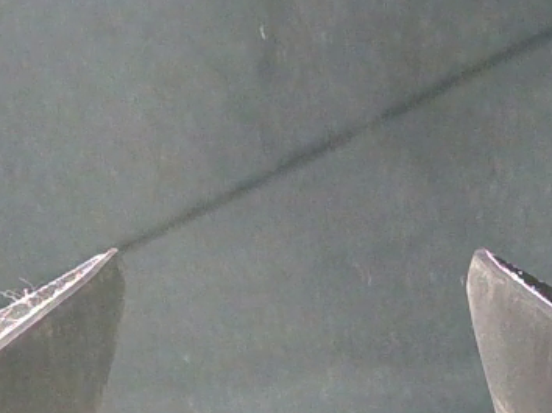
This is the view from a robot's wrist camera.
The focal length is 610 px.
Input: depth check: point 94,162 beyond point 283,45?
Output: Yes.
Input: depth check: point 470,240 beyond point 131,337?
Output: No.
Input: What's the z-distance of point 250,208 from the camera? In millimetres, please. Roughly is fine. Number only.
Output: 263
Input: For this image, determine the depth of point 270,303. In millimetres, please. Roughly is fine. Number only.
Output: 271
